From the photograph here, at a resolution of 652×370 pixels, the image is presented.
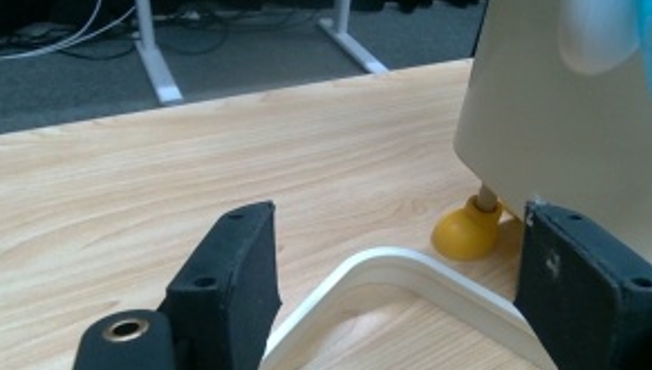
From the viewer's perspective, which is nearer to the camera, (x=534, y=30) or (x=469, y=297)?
(x=534, y=30)

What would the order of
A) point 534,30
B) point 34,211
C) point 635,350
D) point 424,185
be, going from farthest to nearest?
point 424,185
point 34,211
point 534,30
point 635,350

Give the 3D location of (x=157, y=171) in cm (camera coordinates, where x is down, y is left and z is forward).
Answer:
(-0.9, 11.7, 34.7)

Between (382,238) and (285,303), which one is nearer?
(285,303)

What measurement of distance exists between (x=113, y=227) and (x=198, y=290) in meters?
0.259

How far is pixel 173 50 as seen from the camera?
1.778 metres

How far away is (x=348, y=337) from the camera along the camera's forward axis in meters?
0.262

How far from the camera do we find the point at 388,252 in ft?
0.875

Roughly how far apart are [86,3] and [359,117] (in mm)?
1673

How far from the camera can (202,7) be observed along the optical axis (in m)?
2.011

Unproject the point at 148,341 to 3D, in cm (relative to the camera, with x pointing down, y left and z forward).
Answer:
(2.1, 2.4, 6.5)

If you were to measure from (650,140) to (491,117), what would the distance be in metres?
0.074

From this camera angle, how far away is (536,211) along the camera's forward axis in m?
0.093

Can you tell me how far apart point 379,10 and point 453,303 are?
7.309 ft

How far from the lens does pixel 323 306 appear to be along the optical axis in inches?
10.29

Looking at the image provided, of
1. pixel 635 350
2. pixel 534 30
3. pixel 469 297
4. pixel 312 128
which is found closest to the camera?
pixel 635 350

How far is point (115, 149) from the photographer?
360 millimetres

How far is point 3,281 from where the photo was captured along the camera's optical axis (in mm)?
267

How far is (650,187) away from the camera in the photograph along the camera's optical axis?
0.641 ft

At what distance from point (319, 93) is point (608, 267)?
15.47 inches

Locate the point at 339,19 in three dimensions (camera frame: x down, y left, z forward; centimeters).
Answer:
(-65.0, -5.5, 195.4)

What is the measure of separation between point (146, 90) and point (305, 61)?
575mm
